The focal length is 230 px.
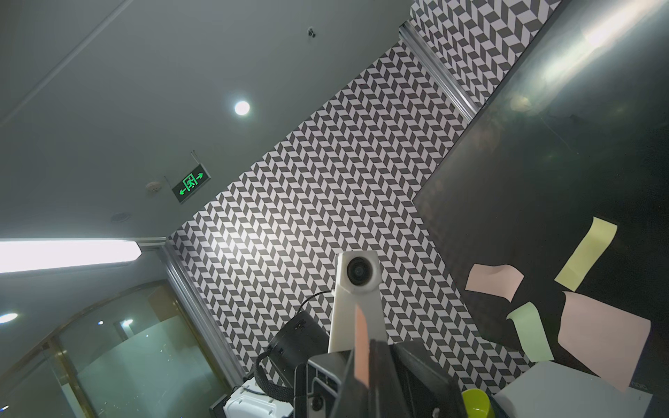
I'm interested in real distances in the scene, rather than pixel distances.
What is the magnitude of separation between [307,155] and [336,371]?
694mm

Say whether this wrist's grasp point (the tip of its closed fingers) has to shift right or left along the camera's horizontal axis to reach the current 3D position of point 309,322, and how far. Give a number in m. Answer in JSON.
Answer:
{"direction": "left", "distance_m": 0.046}

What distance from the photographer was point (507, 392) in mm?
574

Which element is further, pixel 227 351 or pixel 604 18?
pixel 227 351

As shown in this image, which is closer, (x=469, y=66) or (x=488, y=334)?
(x=488, y=334)

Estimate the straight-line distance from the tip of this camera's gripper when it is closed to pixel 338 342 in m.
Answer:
0.078

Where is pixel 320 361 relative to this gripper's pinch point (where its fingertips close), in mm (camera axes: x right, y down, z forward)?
(-12, 0, -7)

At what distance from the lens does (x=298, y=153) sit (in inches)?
28.71

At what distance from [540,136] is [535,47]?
7.7 centimetres

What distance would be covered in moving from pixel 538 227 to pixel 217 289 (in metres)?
0.823

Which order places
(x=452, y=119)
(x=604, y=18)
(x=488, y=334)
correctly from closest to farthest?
(x=604, y=18) < (x=488, y=334) < (x=452, y=119)

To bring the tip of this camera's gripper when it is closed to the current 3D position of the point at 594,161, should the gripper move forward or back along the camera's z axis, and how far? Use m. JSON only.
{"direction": "forward", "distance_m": 0.113}

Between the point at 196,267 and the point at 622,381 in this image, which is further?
the point at 196,267

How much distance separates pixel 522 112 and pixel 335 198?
513 millimetres

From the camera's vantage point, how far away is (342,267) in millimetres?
193

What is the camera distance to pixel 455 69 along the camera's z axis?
0.611m

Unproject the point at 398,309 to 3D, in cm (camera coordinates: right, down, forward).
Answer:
(13.8, 24.2, 66.6)

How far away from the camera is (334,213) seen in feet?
2.313

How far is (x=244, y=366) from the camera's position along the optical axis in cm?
71.9

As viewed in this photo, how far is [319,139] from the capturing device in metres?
0.723

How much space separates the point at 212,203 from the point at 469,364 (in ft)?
2.905

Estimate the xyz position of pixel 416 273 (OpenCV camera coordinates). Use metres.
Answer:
(0.187, 0.147, 0.666)

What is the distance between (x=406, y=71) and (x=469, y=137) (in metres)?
0.479

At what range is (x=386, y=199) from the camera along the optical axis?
27.09 inches

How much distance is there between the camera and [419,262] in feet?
2.187

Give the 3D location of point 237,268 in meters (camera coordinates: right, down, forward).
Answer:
(-0.358, 0.149, 0.737)

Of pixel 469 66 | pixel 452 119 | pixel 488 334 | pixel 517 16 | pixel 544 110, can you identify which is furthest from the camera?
pixel 452 119
